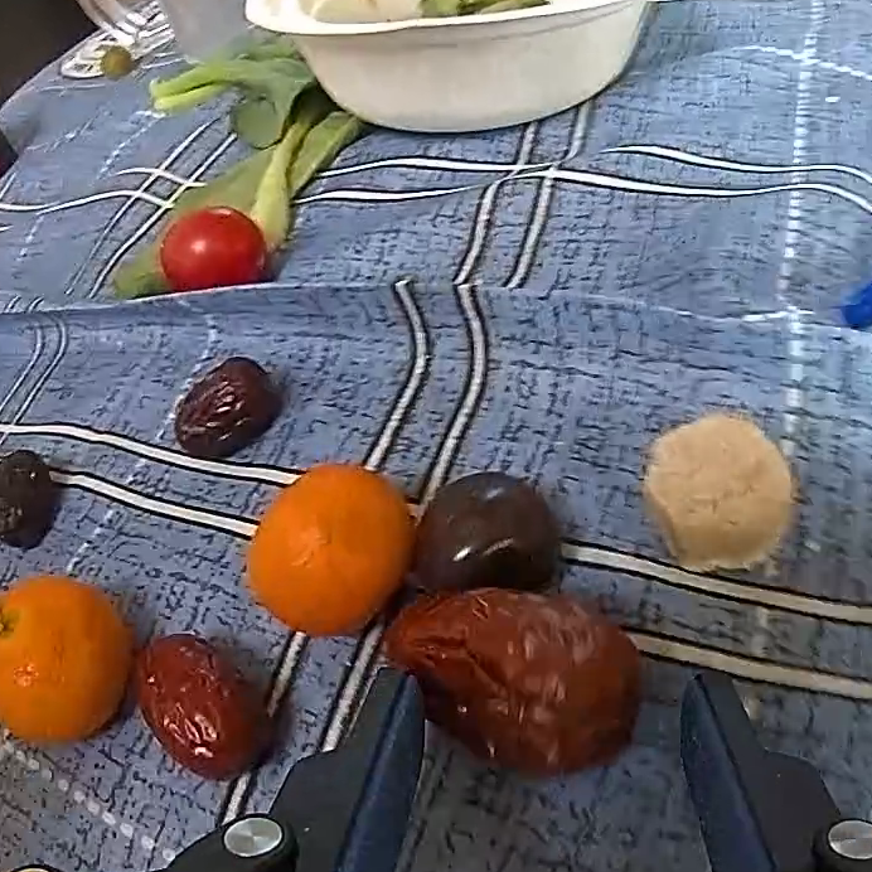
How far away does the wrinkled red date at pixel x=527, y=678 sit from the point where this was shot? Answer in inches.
It's about 4.4 inches away.
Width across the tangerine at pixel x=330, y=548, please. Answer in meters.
roughly 0.027 meters
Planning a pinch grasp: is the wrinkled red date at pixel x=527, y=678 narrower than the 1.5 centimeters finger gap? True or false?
False
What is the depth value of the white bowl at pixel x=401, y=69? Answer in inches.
8.1 inches or so.
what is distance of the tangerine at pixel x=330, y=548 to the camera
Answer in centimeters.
About 12.7 centimeters.
